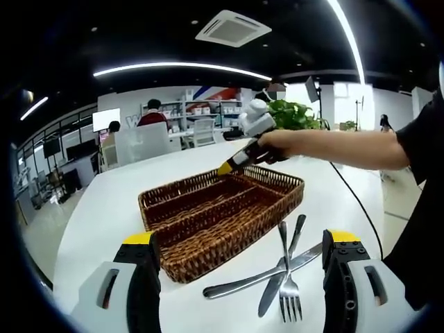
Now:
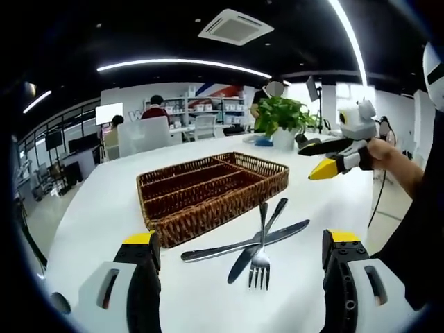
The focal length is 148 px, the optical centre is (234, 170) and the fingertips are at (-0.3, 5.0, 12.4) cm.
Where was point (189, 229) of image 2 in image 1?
[208, 262]
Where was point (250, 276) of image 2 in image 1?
[281, 307]
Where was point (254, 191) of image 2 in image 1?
[274, 211]
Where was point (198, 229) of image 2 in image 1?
[218, 260]
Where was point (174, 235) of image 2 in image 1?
[192, 271]
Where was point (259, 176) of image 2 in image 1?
[276, 193]
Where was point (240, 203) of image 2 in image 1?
[260, 226]
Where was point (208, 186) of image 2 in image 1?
[221, 207]
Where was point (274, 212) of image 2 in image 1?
[294, 232]
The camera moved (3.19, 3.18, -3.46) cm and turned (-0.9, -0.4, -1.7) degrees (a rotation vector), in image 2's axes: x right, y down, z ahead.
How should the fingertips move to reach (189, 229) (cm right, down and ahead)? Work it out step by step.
In image 1: (208, 262)
Lens distortion: too large to triangulate
Estimated depth ≈ 21.0 cm
Right of the camera ≈ -7.0 cm
Down from the camera ≈ 9.3 cm
From the fingertips = (right, down, depth) - fingertips = (-7.0, 9.3, 21.0) - (-0.3, 5.0, 12.4) = (-6.7, 4.3, 8.6) cm
Between the fingers? no
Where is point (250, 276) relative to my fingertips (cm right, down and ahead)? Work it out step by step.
In image 1: (281, 307)
Lens distortion: too large to triangulate
Estimated depth ≈ 15.0 cm
Right of the camera ≈ 2.1 cm
Down from the camera ≈ 13.4 cm
From the fingertips = (right, down, depth) - fingertips = (2.1, 13.4, 15.0) - (-0.3, 5.0, 12.4) = (2.4, 8.4, 2.6) cm
Between the fingers? no
